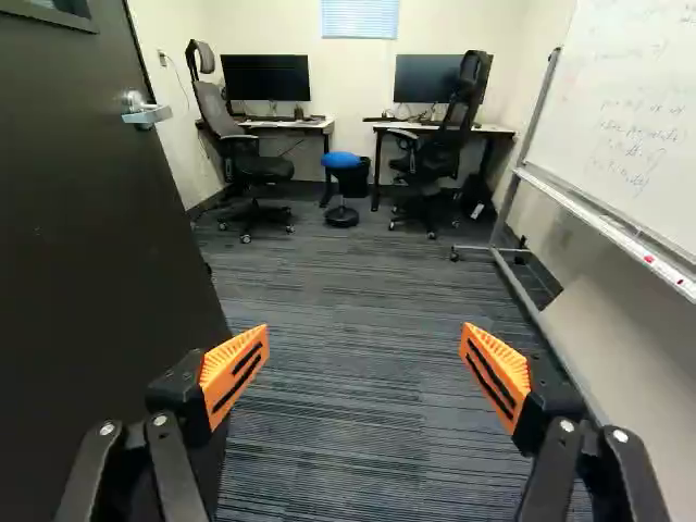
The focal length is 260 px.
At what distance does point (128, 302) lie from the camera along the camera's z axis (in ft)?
1.715

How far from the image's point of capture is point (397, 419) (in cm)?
101.4

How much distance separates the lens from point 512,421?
0.399 feet

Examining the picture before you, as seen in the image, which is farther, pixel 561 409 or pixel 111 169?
pixel 111 169

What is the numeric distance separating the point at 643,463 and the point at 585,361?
1371 mm

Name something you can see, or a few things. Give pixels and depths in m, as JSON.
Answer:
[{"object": "dark striped carpet", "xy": [342, 402], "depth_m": 1.065}, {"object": "blue-topped stool", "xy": [342, 159], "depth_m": 2.070}, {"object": "blind", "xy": [360, 16], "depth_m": 2.308}, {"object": "whiteboard", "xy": [630, 119], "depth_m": 0.855}]

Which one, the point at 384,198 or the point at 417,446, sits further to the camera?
the point at 384,198

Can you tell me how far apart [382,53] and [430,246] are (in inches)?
75.74

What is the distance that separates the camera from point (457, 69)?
7.377 ft

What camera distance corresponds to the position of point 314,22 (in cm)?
235.4

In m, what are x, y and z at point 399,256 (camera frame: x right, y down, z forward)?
(0.325, -0.131, 1.999)

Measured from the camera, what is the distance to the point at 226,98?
2577 mm

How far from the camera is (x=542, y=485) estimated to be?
82 millimetres

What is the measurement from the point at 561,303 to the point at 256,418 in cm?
153.1

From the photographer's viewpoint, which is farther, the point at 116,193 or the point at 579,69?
the point at 579,69

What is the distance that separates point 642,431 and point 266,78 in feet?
11.139

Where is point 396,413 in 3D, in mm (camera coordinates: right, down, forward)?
(155, 563, 1031)

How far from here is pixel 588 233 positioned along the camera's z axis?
138.2 centimetres
